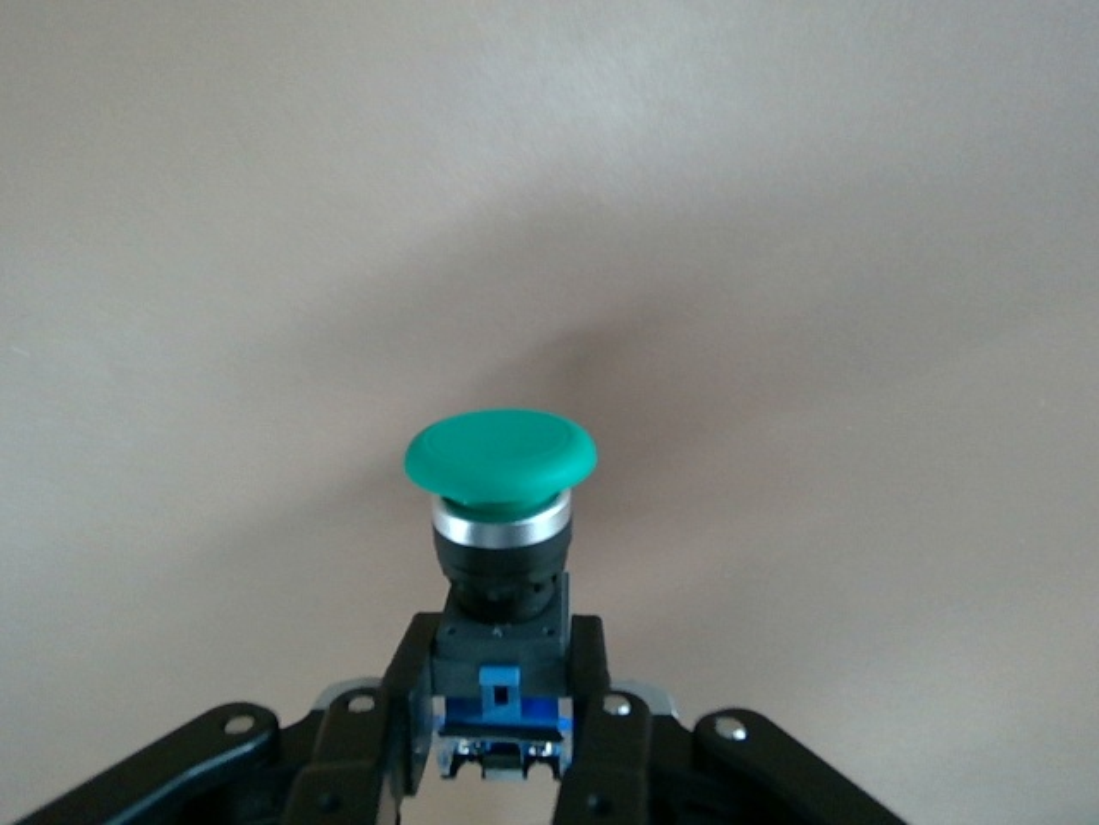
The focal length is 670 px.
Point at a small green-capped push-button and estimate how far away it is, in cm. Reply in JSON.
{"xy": [498, 463], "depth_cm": 12.8}
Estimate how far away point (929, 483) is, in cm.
28.6
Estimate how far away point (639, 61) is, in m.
0.237
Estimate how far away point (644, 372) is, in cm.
27.5
